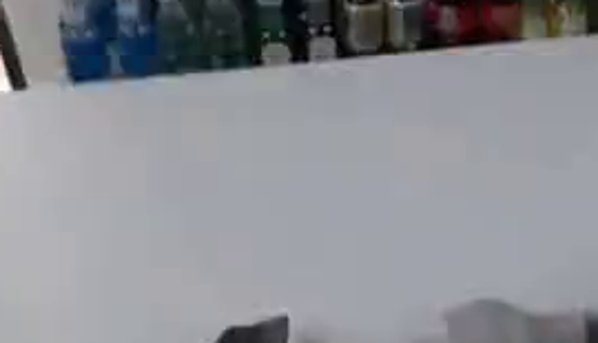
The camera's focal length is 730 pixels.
1. farther from camera: pixel column 43, row 113 or pixel column 56, row 36?
A) pixel column 56, row 36
B) pixel column 43, row 113
A
2. Guess how far pixel column 490, row 140 is from the lens.
A) 12.8 inches
B) 7.6 inches
C) 4.5 inches
D) 21.4 inches
A
3. Checking: how far is pixel column 435, row 206 from my camera right now?
A) 19.5 inches
B) 58.4 inches
C) 33.8 inches
D) 11.3 inches
D
4. Okay, pixel column 114, row 341 versus pixel column 76, row 149: which one's closer to the camera?
A) pixel column 114, row 341
B) pixel column 76, row 149
A
5. Find the distance between pixel column 76, row 149 and pixel column 490, row 140.
A) 7.4 inches
B) 5.2 inches
A
6. Report the depth value at pixel column 317, row 127.
A) 77.5 inches
B) 43.4 inches
C) 24.3 inches
D) 13.6 inches
D
7. Report the point-to-point distance between pixel column 114, row 341 and pixel column 43, row 113.
A) 3.6 inches
B) 6.8 inches
B
